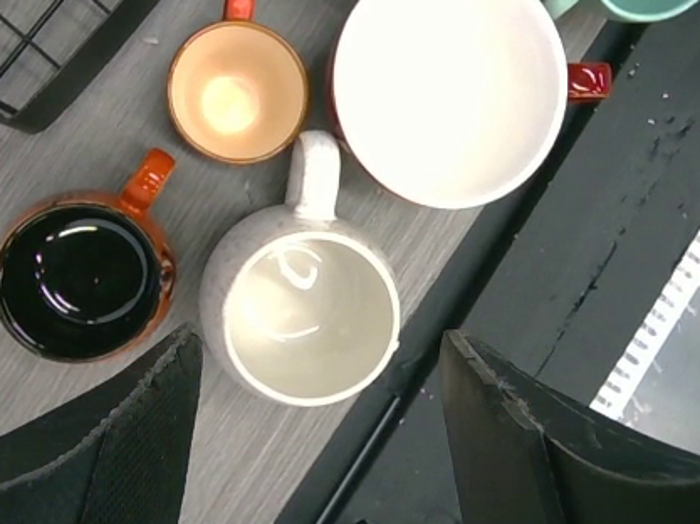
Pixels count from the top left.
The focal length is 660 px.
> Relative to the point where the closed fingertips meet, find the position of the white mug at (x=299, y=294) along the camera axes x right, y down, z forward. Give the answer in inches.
(-0.8, 0.1, 8.5)
